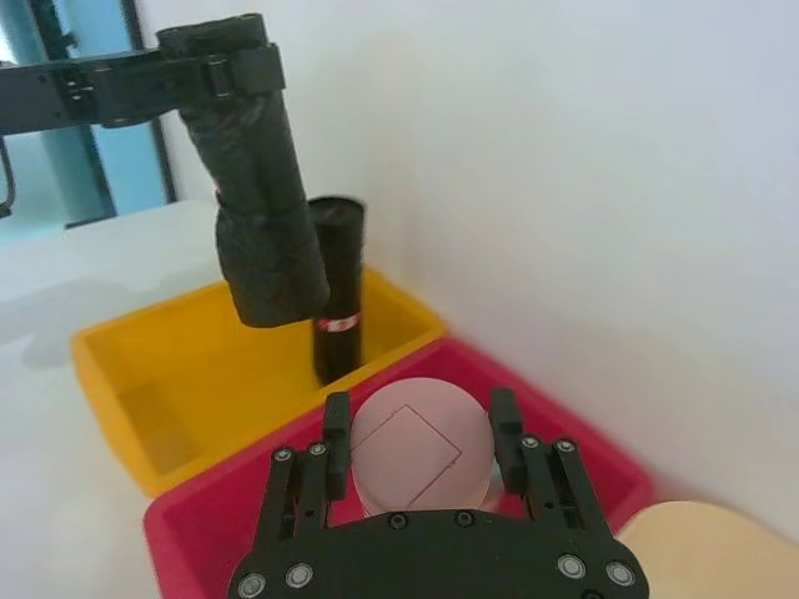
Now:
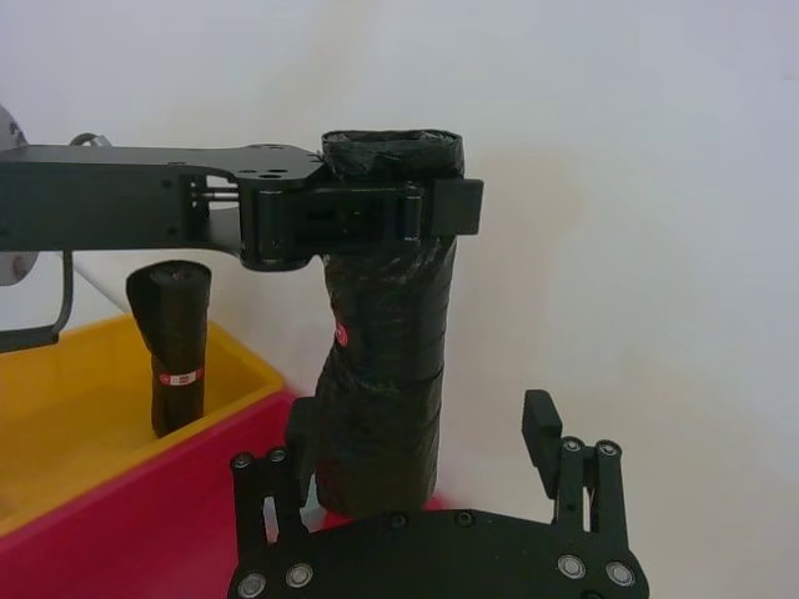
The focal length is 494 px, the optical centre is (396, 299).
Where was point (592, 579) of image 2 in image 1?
on the gripper
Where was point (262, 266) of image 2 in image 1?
moved
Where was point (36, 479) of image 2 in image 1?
[217, 423]
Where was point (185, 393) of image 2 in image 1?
[345, 340]
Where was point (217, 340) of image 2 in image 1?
[376, 284]
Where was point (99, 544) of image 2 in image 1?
hidden
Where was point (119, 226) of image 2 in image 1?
moved
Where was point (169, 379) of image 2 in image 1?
[328, 325]
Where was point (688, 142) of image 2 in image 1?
out of view
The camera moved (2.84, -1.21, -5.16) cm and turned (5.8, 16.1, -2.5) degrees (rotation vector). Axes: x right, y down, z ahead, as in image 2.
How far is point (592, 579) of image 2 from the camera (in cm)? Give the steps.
Match in image 1: it moves with the camera, so can't triangulate
Depth by eye ≈ 9.6 cm
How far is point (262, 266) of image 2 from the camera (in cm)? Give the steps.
Match in image 1: it moved, so can't triangulate
Depth by eye ≈ 13.3 cm
